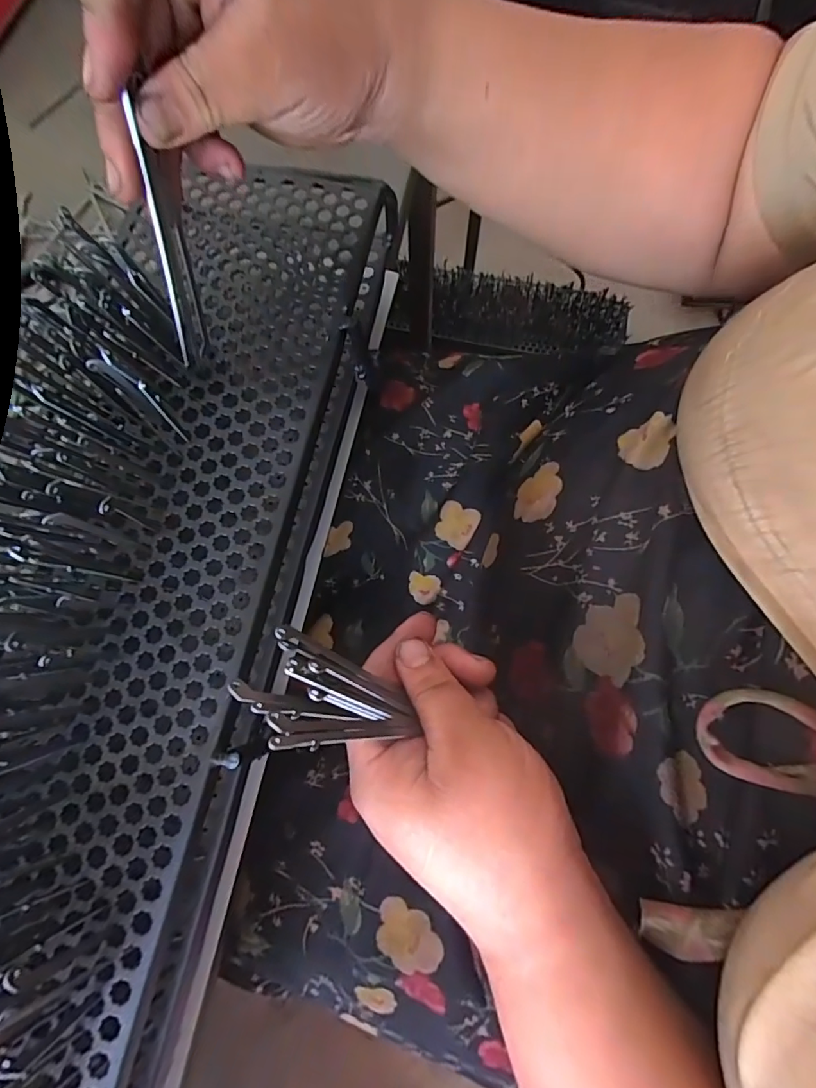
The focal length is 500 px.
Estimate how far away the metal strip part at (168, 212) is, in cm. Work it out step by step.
Edges: (131, 90), (196, 367)
Real size ≈ 12.3 cm
Apparent size = sqrt((196 - 131)^2 + (367 - 90)^2) = 285 px
Depth = focal length * real size / apparent size = 500 * 12.3 / 285 = 21.6 cm
